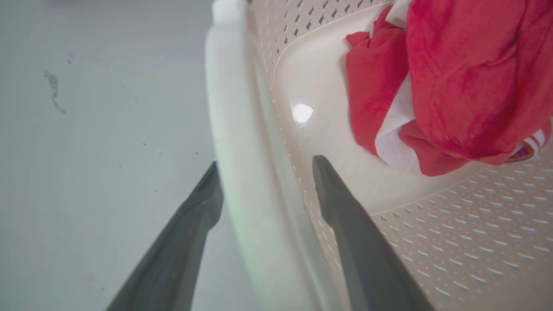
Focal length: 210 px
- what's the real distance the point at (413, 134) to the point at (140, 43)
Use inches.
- 11.6 in
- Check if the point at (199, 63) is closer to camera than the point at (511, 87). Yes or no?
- No
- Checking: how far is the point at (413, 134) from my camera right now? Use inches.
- 7.8 in
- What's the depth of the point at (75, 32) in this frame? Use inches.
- 8.6 in
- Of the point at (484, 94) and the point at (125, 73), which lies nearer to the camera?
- The point at (484, 94)
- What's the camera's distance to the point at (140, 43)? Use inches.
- 8.7 in
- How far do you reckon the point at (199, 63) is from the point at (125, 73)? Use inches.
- 3.3 in
